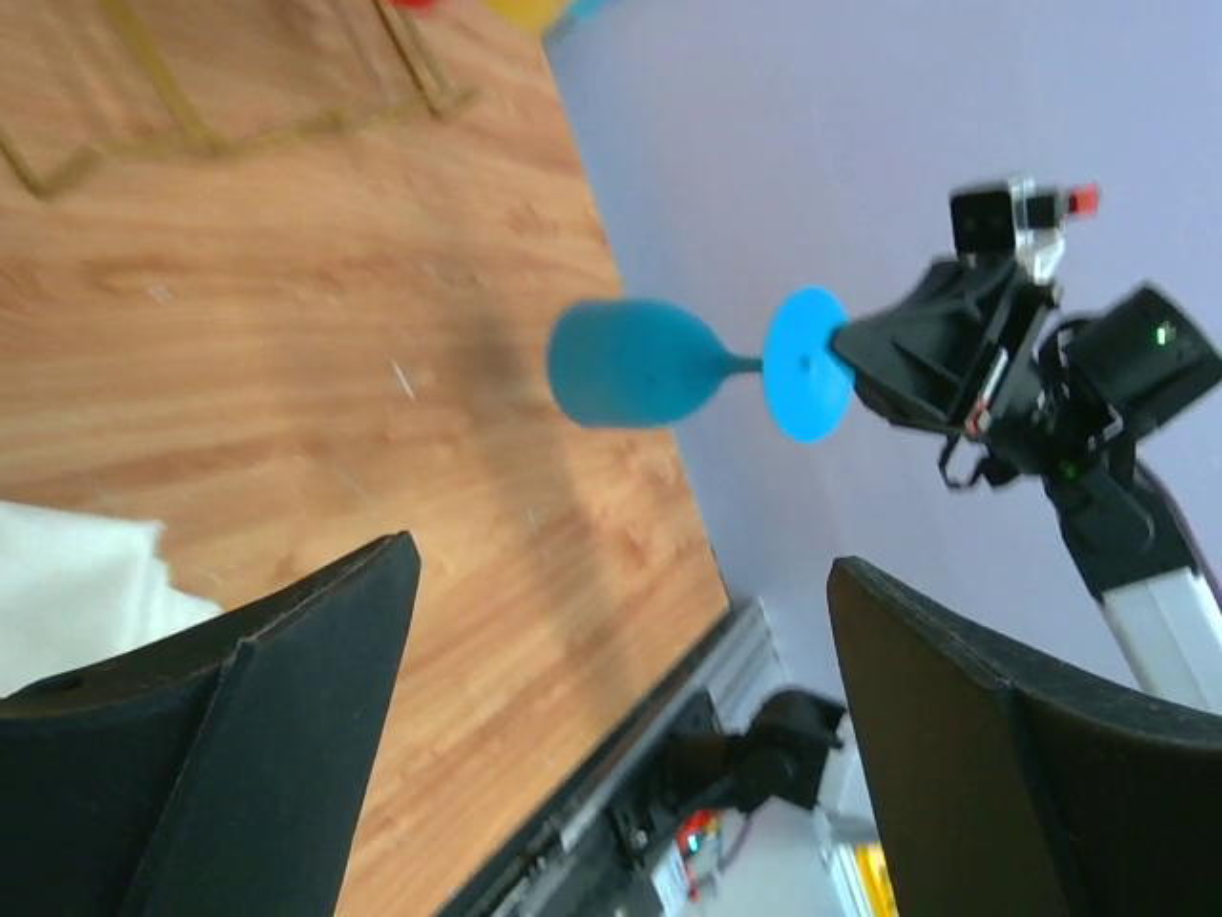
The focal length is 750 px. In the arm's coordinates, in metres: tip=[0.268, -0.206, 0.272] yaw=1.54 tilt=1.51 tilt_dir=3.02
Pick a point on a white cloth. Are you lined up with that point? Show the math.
White cloth: pixel (86, 593)
Spot straight below the gripper: (43, 726)
Error right in the picture ≈ -0.013 m, after correcting for the viewing angle (in raw pixels, the point is right of the landing spot)
Error up in the picture ≈ 0.043 m
Picture right, in the arm's axes = (cos(yaw), sin(yaw)) = (cos(1.54), sin(1.54)) = (0.031, 1.000)
Picture up, in the arm's axes = (-sin(yaw), cos(yaw)) = (-1.000, 0.031)
Move = error right × picture right + error up × picture up = -0.013 × (0.031, 1.000) + 0.043 × (-1.000, 0.031) = (-0.043, -0.012) m
New position = tip + move = (0.268, -0.206) + (-0.043, -0.012) = (0.225, -0.218) m
Length of the move = √((-0.043)² + (-0.012)²) = 0.045 m
Lined up (within 0.02 m)? 0.045 ≥ 0.02, so no
